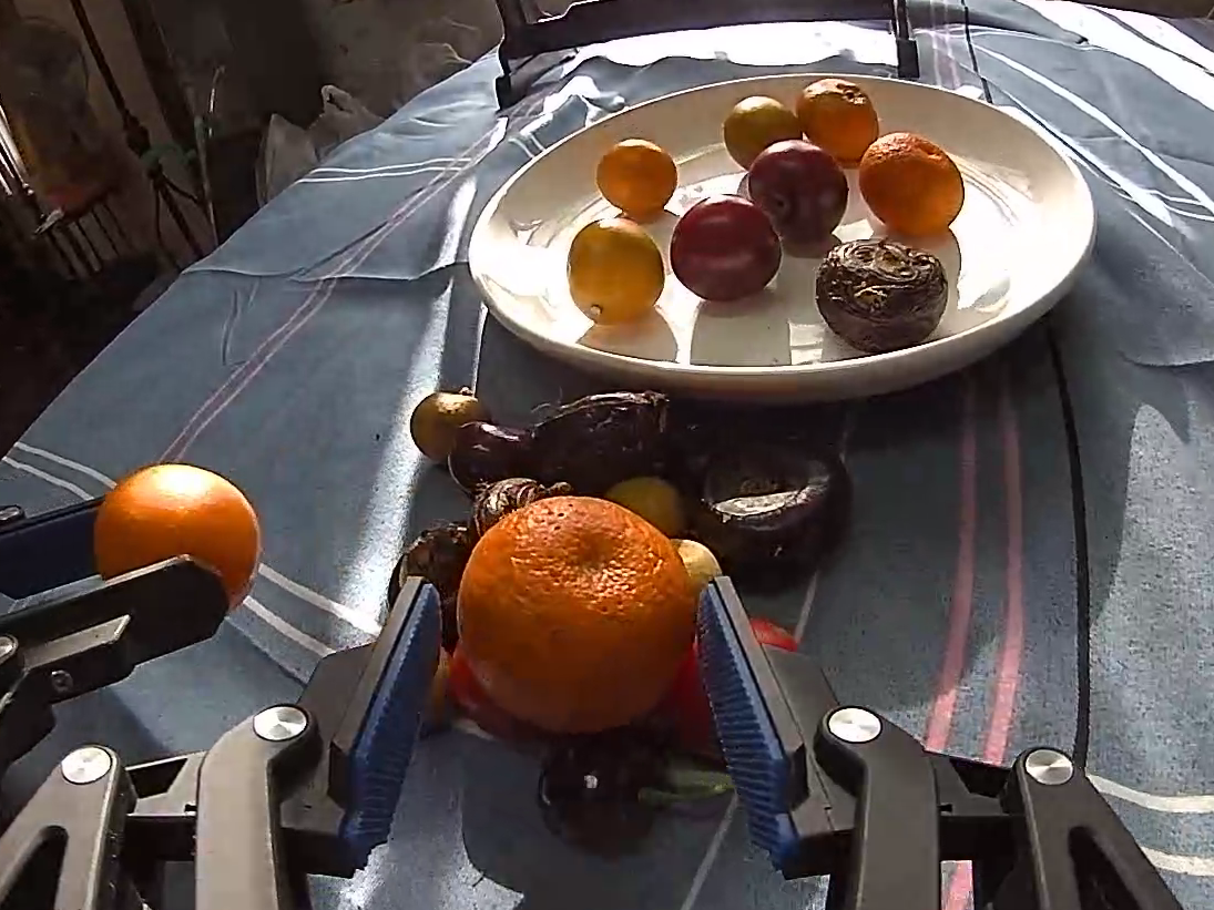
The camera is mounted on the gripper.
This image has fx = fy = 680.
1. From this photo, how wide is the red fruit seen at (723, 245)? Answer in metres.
Around 0.039 metres.
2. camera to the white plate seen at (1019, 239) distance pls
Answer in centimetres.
Around 21.3 centimetres.
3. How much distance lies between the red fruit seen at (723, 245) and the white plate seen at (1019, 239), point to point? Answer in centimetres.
Around 12.0 centimetres.
